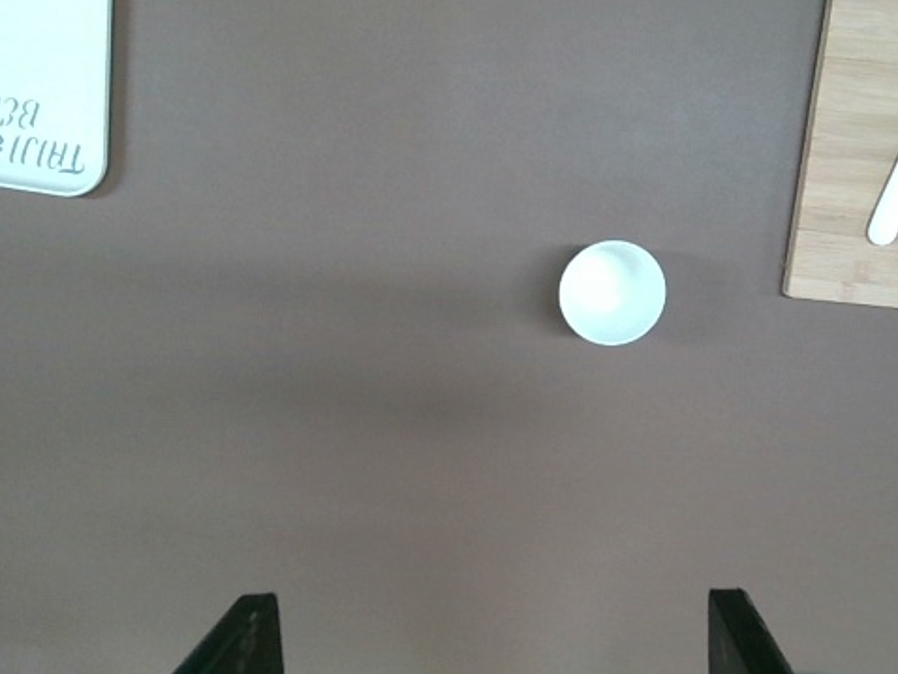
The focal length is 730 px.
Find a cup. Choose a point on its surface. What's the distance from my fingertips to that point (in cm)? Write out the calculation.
Where the fingertips would meet: pixel (493, 601), depth ≈ 16.4 cm
Cup: pixel (615, 291), depth ≈ 59.8 cm
Ahead = object depth - fingertip depth = 59.8 - 16.4 = 43.4 cm
Right of the fingertips ≈ 7.2 cm
Down from the fingertips ≈ -9.7 cm
Distance = √(ahead² + right² + down²) = √(43.4² + 7.2² + (-9.7)²) = 45.0 cm
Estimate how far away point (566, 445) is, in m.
0.635
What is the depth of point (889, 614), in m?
0.659
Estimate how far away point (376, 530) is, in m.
0.654
